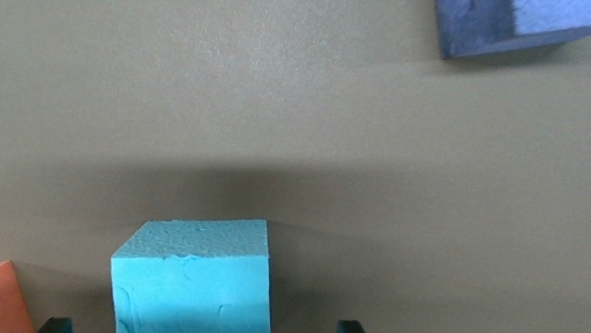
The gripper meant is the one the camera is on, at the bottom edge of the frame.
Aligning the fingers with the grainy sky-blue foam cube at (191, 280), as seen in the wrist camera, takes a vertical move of 2.0 centimetres up.
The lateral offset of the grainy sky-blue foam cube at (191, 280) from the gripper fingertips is 0.5 centimetres left.
